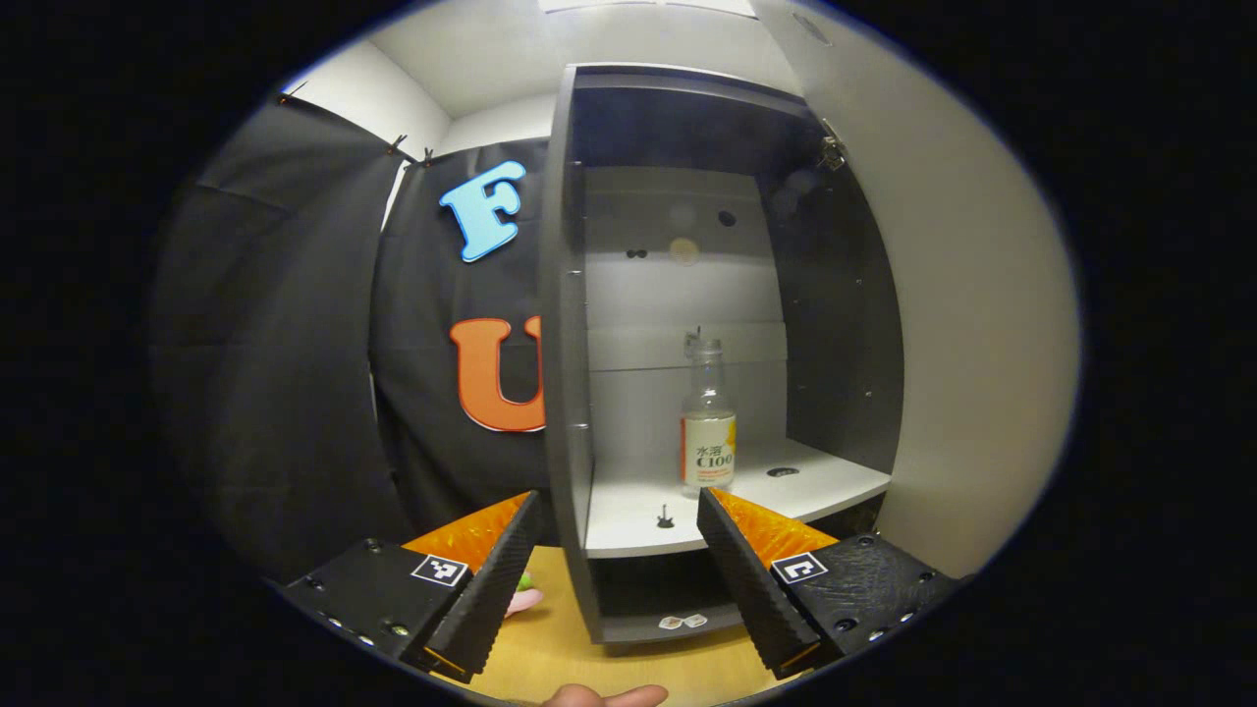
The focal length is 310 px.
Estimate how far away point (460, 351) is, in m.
0.624
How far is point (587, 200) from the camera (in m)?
0.495
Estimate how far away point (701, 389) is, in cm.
32.1
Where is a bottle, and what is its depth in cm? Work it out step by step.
Position in the image: (709, 418)
Edges: (682, 412), (735, 412)
Size in pixels = 735 - 682 = 53 px
Real size: about 5.6 cm
Distance = focal length * real size / size in pixels = 310 * 5.6 / 53 = 32.8 cm
